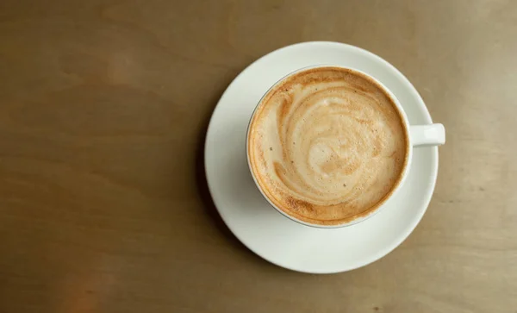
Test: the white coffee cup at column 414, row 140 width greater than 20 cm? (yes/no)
No
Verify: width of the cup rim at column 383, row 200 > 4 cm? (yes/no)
Yes
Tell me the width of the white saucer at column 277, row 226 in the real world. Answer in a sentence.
The white saucer at column 277, row 226 is roughly 15 cm across.
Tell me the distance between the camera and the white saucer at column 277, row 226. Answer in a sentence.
In this image, the depth of the white saucer at column 277, row 226 is roughly 46 cm.
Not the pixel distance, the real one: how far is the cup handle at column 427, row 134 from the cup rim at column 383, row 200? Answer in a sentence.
Measured in 3D, the distance from the cup handle at column 427, row 134 to the cup rim at column 383, row 200 is 5 cm.
